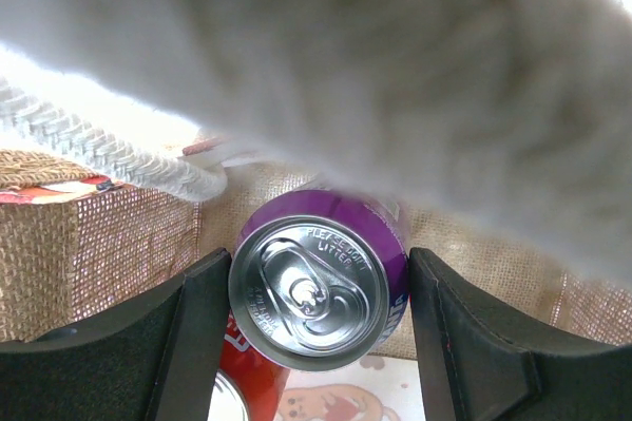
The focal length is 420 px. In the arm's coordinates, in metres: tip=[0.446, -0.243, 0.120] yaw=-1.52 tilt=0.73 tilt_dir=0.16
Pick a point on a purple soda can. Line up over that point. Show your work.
Purple soda can: at (318, 285)
Spot straight below the gripper: (321, 257)
Error right in the picture ~ 0.002 m
Error up in the picture ~ -0.002 m
Picture right, in the arm's axes = (cos(yaw), sin(yaw)) = (cos(-1.52), sin(-1.52)) = (0.051, -0.999)
Picture up, in the arm's axes = (-sin(yaw), cos(yaw)) = (0.999, 0.051)
Move = error right * picture right + error up * picture up = 0.002 * (0.051, -0.999) + (-0.002) * (0.999, 0.051) = (-0.002, -0.002) m
Target = tip + move = (0.446, -0.243) + (-0.002, -0.002) = (0.444, -0.245) m
Length of the move = sqrt((-0.002)**2 + (-0.002)**2) = 0.003 m
Lined up already (within 0.02 m)? 0.003 < 0.02, so yes
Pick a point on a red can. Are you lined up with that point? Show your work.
Red can: at (249, 385)
Spot straight below the gripper: (321, 257)
Error right in the picture ~ -0.025 m
Error up in the picture ~ -0.046 m
Picture right, in the arm's axes = (cos(yaw), sin(yaw)) = (cos(-1.52), sin(-1.52)) = (0.051, -0.999)
Picture up, in the arm's axes = (-sin(yaw), cos(yaw)) = (0.999, 0.051)
Move = error right * picture right + error up * picture up = -0.025 * (0.051, -0.999) + (-0.046) * (0.999, 0.051) = (-0.047, 0.023) m
Target = tip + move = (0.446, -0.243) + (-0.047, 0.023) = (0.399, -0.220) m
Length of the move = sqrt((-0.047)**2 + 0.023**2) = 0.052 m
Lined up (within 0.02 m)? 0.052 >= 0.02, so no
